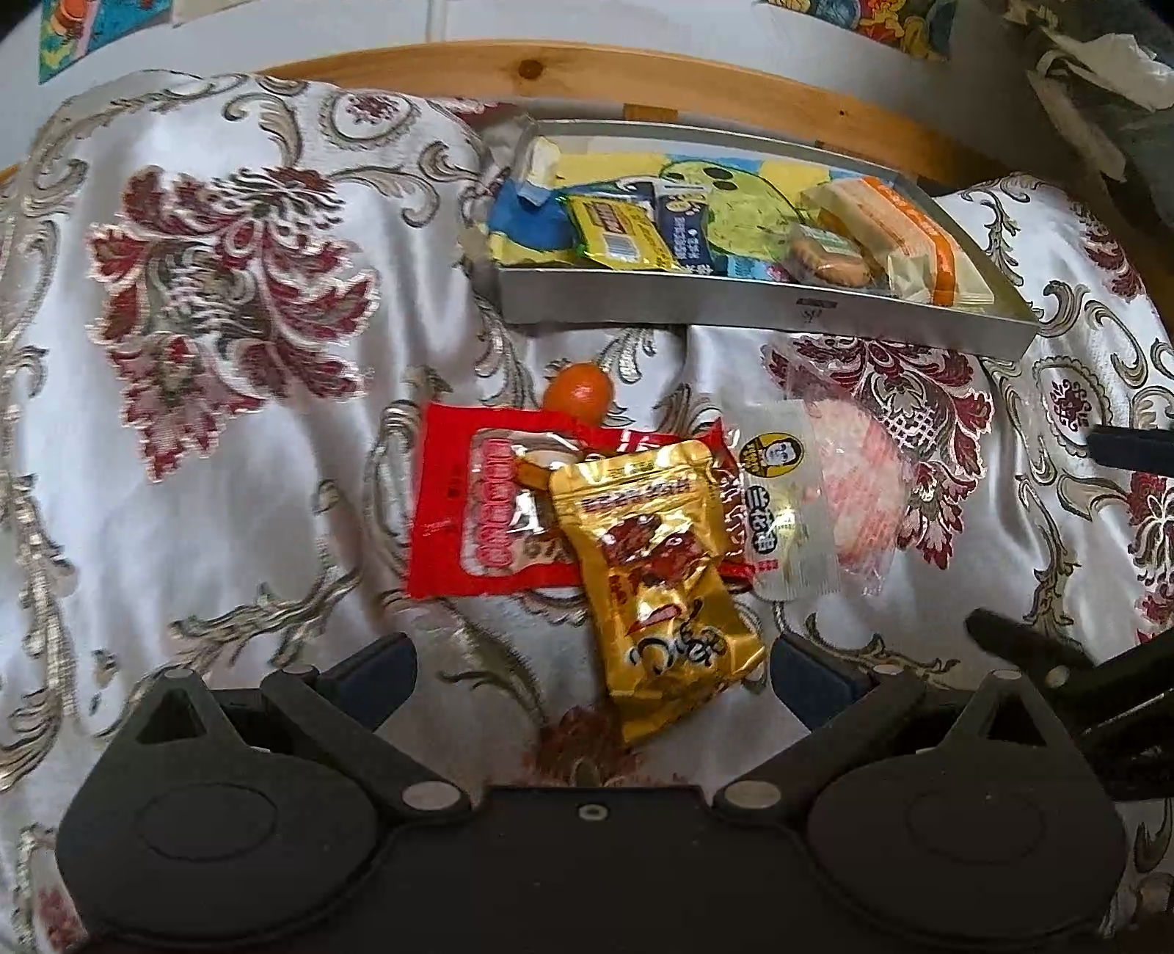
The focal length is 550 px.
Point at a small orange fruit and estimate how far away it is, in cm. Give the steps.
Pixel: (579, 390)
Opposite edges: (552, 380), (612, 402)
Size in the image = √((612 − 552)² + (402 − 380)²) = 64 px
Physical size ≈ 3.0 cm
Depth = focal length × physical size / size in the image = 550 × 3.0 / 64 = 25.8 cm
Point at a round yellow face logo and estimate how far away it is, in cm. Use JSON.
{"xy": [774, 455], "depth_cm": 21.9}
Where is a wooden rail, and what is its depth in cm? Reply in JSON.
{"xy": [587, 70], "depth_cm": 35.7}
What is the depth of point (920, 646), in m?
0.208
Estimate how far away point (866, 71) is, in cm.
39.3
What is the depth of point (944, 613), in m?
0.221
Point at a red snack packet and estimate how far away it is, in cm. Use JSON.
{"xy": [469, 514], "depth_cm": 21.0}
